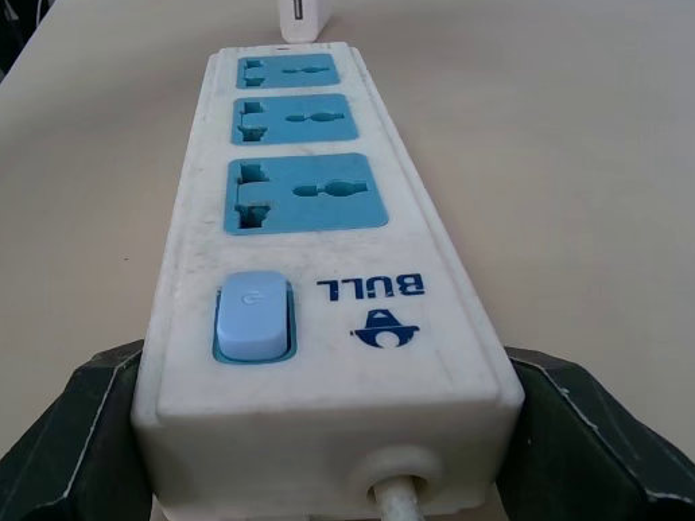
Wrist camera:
Operator: what depth is the blue switch at x=251, y=326 at
Roughly is fine.
Robot: I'd estimate 78 millimetres.
Operator: How wide does the hand have to open to take the blue switch at x=251, y=326? Roughly is fine.
Robot: Close to 11 millimetres.
